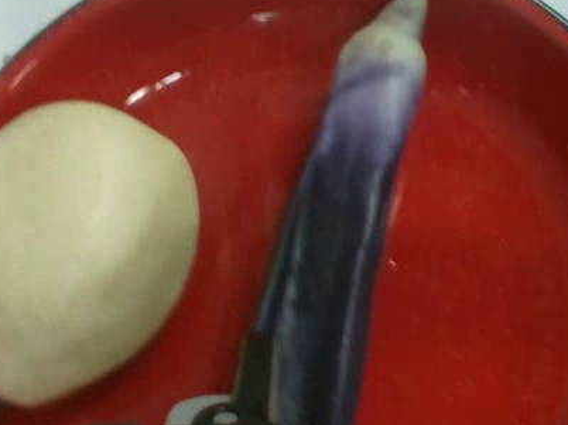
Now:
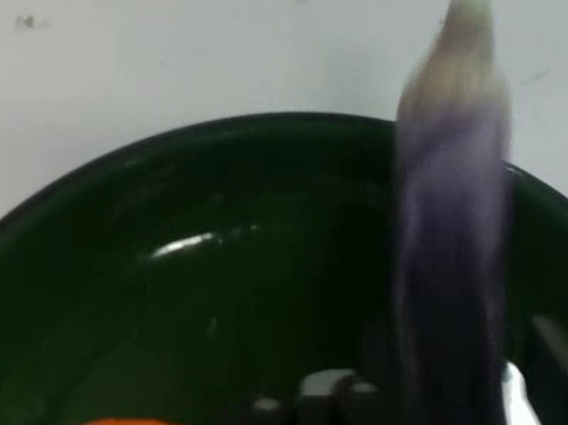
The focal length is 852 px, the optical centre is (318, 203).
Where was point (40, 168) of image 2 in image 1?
out of view
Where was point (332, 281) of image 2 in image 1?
out of view
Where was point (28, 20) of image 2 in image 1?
out of view
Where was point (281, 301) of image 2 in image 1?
out of view
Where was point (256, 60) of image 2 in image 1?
out of view
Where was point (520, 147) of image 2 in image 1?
out of view
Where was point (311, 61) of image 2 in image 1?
out of view
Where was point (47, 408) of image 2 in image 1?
out of view
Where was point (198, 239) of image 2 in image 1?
out of view
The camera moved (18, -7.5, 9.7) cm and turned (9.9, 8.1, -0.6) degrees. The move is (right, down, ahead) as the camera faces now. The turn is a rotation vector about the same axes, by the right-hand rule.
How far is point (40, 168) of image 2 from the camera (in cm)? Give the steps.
In image 1: out of view, so can't triangulate
Estimated depth ≈ 27.8 cm
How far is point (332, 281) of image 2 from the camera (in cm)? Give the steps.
In image 1: out of view, so can't triangulate
Estimated depth ≈ 25.8 cm
